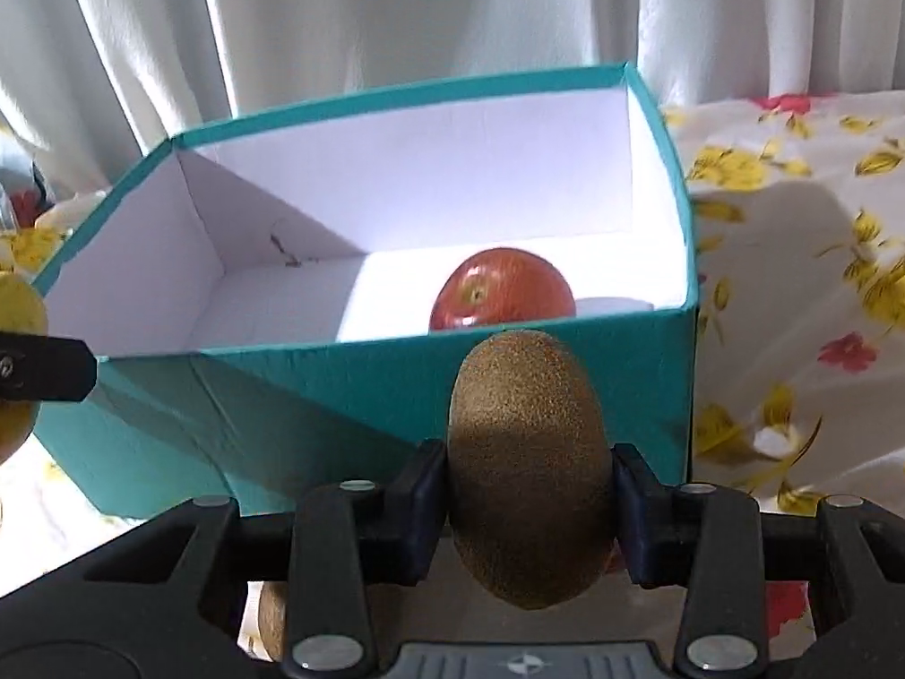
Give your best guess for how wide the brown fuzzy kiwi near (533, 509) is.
2.9 cm

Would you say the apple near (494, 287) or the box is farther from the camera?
the box

